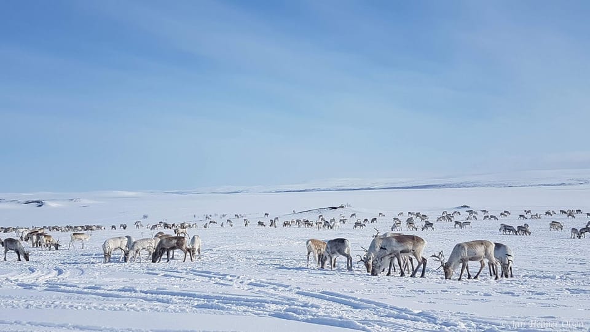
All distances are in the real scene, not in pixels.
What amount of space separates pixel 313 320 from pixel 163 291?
4519mm

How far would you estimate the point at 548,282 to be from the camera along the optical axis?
14.0m

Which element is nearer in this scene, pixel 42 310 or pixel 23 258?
pixel 42 310

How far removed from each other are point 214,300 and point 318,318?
2.79 m

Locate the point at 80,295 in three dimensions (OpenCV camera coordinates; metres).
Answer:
(-5.03, 3.03, 11.83)

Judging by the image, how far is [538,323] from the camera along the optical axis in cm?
880

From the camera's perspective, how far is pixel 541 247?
24.8 m

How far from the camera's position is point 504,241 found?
92.5 feet

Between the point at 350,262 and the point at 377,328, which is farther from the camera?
the point at 350,262

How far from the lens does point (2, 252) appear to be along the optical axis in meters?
27.8

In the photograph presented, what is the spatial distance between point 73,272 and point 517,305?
44.1ft

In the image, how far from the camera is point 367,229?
138 feet

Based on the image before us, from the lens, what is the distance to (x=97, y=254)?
78.6 feet

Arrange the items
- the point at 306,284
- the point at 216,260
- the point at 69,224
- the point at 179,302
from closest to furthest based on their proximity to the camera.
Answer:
the point at 179,302
the point at 306,284
the point at 216,260
the point at 69,224

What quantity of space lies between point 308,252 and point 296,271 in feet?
7.82

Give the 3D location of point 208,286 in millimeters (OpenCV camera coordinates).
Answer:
(-2256, 3139, 13188)

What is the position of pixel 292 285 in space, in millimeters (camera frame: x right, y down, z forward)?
(-72, 3106, 13117)

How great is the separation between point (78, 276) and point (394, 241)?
32.6ft

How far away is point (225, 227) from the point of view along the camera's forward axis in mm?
45750

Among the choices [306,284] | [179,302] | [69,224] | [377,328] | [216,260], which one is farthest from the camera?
[69,224]

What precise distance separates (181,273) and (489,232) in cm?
2799

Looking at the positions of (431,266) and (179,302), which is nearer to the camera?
(179,302)

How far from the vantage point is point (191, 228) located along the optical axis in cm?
4797
